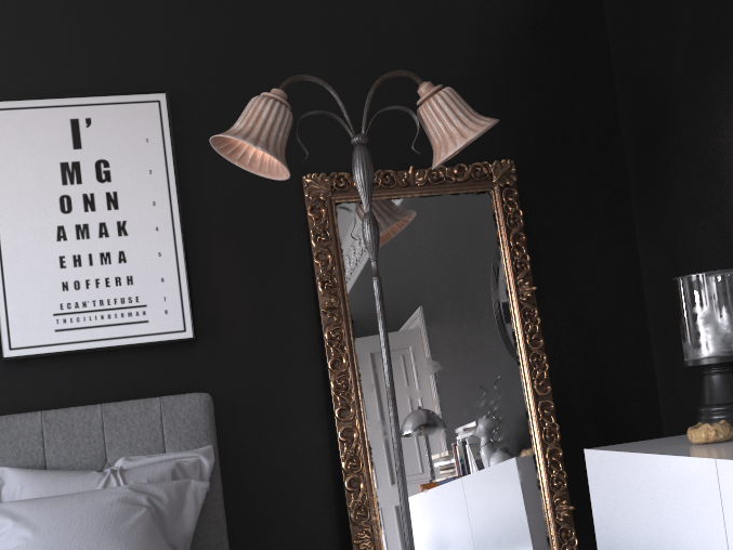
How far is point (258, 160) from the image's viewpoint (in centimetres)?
366

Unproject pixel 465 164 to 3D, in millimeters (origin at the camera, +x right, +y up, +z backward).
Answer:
(451, 506, -4441)

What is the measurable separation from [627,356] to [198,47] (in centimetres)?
240

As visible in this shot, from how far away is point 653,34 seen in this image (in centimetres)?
430

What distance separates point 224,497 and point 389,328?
1005 millimetres

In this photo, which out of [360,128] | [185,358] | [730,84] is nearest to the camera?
[730,84]

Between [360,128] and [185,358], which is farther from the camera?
[360,128]

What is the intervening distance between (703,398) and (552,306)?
3.10ft

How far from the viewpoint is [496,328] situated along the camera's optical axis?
427 centimetres

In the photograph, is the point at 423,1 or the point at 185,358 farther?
the point at 423,1

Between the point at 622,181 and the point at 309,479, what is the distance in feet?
6.68

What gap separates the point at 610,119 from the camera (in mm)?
4633

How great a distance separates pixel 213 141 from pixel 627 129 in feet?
6.82

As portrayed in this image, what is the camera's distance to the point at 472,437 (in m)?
4.13

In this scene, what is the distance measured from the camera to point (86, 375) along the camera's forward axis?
13.0ft

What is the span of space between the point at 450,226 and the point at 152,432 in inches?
62.5

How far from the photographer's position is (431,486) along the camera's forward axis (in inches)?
159

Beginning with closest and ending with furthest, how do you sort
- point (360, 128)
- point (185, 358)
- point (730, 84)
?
1. point (730, 84)
2. point (185, 358)
3. point (360, 128)

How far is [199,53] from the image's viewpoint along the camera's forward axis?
4.25 meters

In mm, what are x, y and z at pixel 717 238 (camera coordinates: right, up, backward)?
(1432, 146, -3944)

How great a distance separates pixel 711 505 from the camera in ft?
9.67

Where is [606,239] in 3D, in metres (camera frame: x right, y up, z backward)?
(1.13, 0.16, -4.54)
